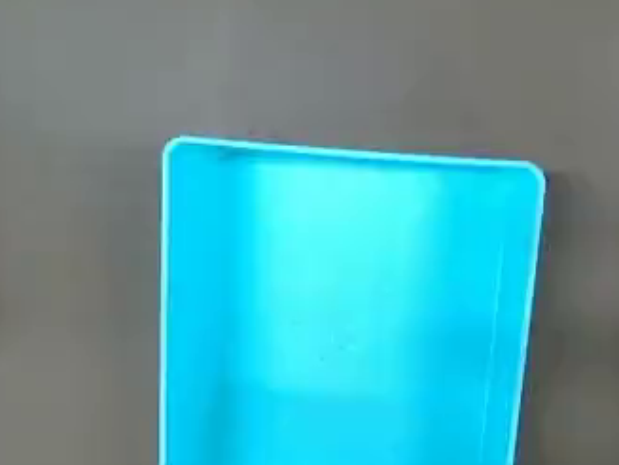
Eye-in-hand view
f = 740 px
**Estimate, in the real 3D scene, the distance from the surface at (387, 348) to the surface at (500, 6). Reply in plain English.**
That's roughly 10.7 in.

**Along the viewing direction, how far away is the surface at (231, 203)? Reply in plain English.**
Somewhere near 22.8 in.

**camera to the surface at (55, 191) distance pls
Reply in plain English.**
The depth is 23.6 in.

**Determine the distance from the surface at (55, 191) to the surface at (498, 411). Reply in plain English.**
I'd say 14.9 in.

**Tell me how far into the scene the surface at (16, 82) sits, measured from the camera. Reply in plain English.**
That's 23.4 in.

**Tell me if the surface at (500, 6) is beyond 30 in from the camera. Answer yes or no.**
No.

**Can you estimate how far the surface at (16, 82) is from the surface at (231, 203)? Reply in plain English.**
approx 7.3 in

